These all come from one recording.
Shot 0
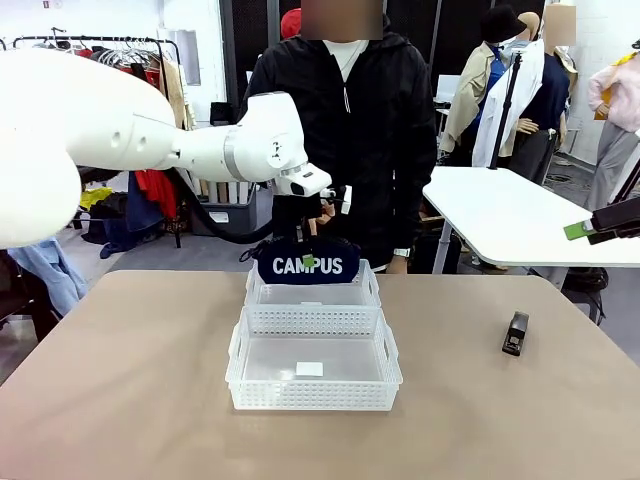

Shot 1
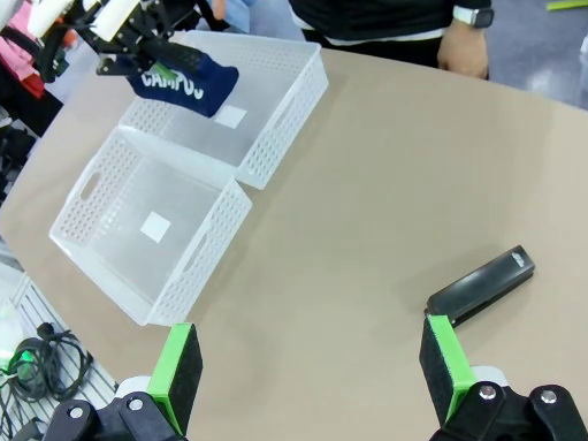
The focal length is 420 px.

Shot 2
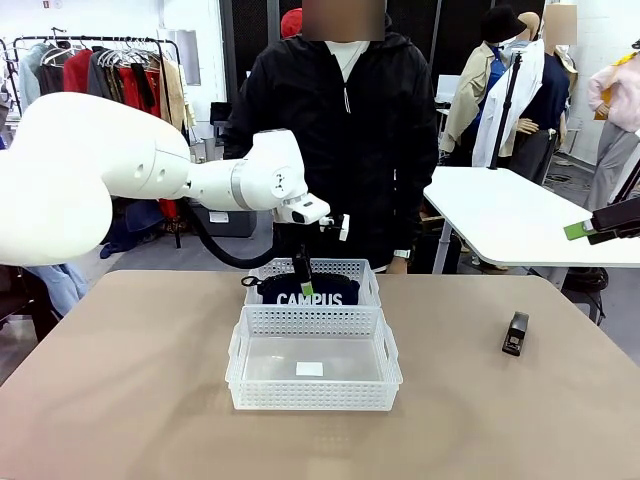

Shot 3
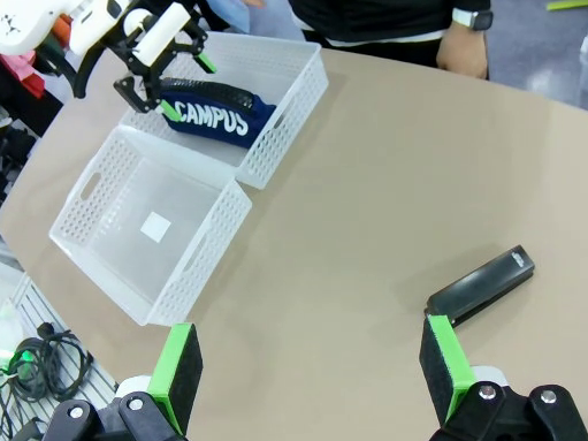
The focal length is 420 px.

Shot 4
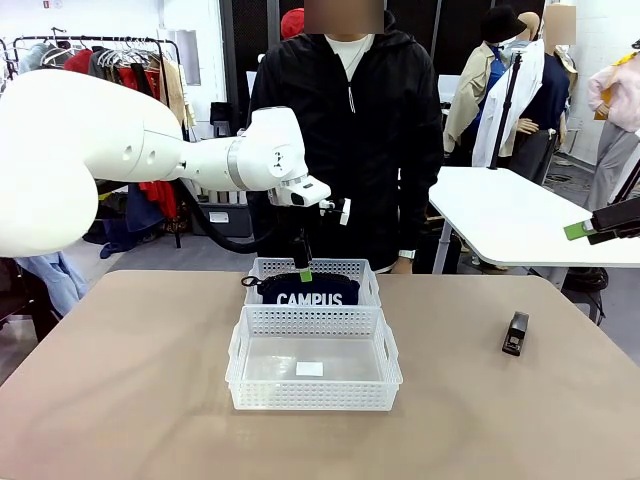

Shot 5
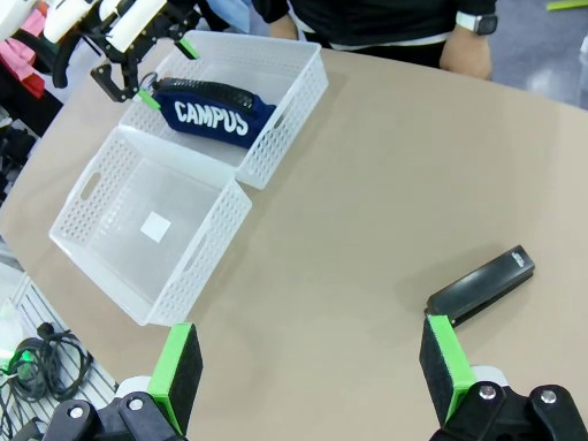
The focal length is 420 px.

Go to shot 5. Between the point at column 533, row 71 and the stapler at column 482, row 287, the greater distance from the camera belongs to the point at column 533, row 71.
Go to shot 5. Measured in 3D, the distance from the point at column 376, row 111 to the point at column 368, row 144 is 5.4 cm.
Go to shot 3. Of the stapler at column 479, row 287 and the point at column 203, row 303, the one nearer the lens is the stapler at column 479, row 287.
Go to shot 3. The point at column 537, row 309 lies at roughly 36.8 cm from the camera.
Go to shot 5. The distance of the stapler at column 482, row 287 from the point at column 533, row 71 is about 153.2 cm.
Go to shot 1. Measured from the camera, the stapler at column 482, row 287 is 36.0 cm away.
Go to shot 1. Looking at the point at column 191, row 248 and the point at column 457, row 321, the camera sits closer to the point at column 457, row 321.
